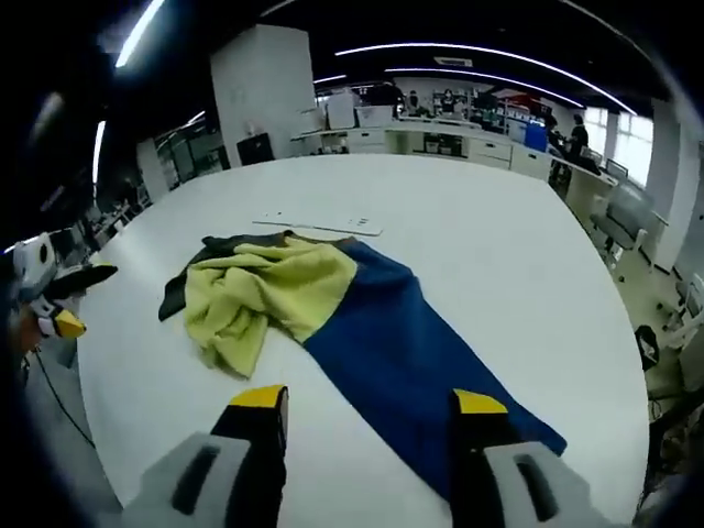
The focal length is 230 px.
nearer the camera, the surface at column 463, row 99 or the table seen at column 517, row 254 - The table seen at column 517, row 254
